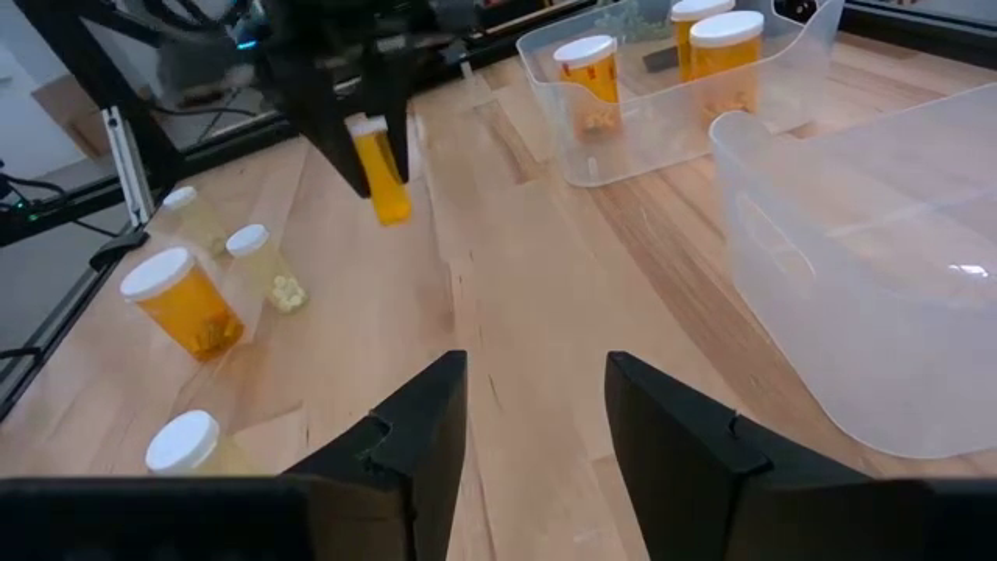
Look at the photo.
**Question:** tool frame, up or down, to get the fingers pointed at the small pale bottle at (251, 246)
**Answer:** It's down in the gripper's frame.

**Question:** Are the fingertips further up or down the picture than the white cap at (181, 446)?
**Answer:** In the picture, the fingertips appear further up.

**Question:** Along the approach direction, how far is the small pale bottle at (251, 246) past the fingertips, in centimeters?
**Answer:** Roughly 21.2 cm.

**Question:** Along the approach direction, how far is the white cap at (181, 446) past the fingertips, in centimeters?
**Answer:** Roughly 6.2 cm.

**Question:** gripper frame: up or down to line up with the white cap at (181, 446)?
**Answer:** The gripper should go down.

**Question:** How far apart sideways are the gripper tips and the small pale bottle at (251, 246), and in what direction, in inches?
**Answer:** 6.5 in left.

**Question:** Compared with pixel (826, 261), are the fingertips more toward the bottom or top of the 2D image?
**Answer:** The fingertips are nearer the bottom of the 2D image than pixel (826, 261).

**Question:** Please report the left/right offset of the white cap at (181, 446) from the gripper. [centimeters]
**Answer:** Probably 13.1 cm left.

